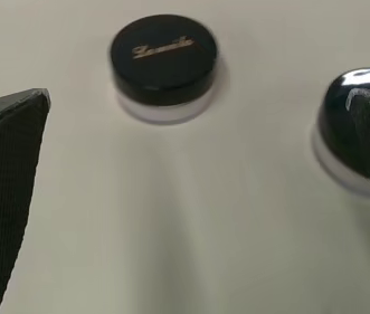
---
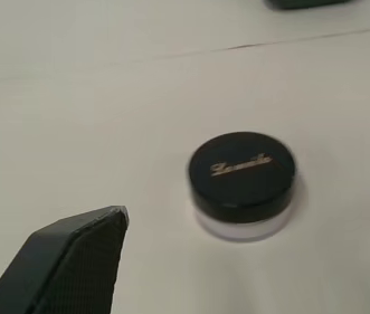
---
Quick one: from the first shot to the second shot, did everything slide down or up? down
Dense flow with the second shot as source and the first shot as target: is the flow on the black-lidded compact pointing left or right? left
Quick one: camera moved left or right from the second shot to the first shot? right
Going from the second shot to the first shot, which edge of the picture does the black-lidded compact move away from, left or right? right
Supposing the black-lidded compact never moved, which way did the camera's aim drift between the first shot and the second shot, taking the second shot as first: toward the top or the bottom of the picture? the bottom
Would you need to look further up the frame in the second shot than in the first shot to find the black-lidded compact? no
